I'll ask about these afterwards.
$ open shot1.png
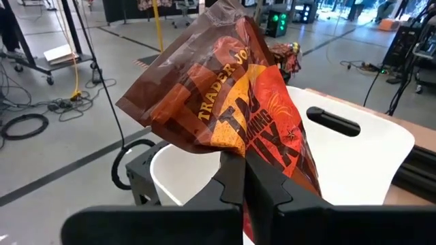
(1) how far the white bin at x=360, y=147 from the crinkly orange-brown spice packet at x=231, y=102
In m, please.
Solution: 0.18
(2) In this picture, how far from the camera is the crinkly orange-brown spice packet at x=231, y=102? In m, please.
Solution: 0.10
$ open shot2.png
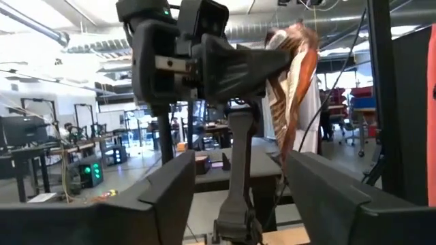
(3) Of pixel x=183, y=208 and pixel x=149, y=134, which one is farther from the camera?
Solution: pixel x=149, y=134
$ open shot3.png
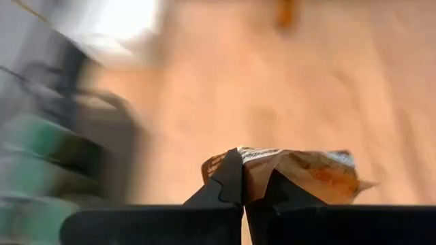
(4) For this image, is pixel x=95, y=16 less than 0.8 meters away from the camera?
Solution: Yes.
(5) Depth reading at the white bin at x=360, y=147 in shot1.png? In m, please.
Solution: 0.22
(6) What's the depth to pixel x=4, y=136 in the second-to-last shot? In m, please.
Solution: 3.16
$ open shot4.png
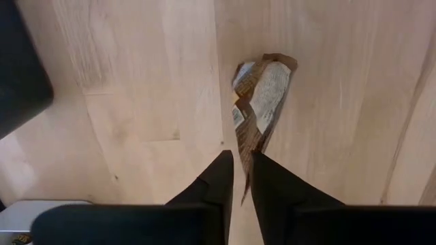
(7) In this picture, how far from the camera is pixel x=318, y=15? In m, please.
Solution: 0.19
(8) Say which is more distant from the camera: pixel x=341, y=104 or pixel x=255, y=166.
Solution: pixel x=341, y=104
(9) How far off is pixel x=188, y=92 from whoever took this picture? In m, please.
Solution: 0.22
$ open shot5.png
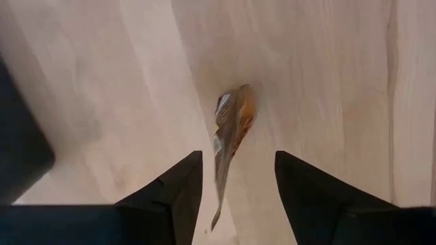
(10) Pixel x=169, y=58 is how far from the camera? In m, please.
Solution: 0.21
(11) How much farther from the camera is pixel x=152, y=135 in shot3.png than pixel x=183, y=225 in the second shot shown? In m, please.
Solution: 0.28
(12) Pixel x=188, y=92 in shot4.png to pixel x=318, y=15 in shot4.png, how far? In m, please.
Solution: 0.13
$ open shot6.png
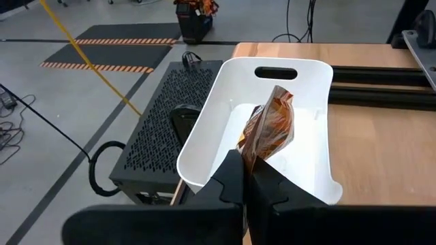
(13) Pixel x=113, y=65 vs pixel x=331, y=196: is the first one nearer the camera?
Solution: No.
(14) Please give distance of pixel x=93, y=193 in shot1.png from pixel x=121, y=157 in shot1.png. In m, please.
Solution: 0.34
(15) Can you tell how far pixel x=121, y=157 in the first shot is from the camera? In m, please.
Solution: 1.04
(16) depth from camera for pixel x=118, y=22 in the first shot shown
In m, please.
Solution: 4.54
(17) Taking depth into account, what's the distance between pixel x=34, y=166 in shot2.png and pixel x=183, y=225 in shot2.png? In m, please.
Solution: 4.91
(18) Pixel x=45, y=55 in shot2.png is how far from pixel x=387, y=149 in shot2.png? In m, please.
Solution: 5.67
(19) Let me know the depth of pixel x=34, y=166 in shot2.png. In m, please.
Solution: 3.76
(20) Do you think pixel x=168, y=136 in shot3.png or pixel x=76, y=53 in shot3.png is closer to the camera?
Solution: pixel x=168, y=136 in shot3.png
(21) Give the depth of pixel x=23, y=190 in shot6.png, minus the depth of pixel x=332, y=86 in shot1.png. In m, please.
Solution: -1.22
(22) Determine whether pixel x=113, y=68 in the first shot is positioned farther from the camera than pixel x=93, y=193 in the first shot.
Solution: Yes.
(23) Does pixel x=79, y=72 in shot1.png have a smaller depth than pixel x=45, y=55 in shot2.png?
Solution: Yes.
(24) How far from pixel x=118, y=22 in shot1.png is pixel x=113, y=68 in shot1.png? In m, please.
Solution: 2.54
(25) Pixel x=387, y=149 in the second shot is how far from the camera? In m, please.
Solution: 0.49
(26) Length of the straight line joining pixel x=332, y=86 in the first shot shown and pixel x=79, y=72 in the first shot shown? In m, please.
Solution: 2.90
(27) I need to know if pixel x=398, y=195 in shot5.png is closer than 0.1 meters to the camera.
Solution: No.
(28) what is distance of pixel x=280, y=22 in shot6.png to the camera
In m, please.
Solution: 2.31
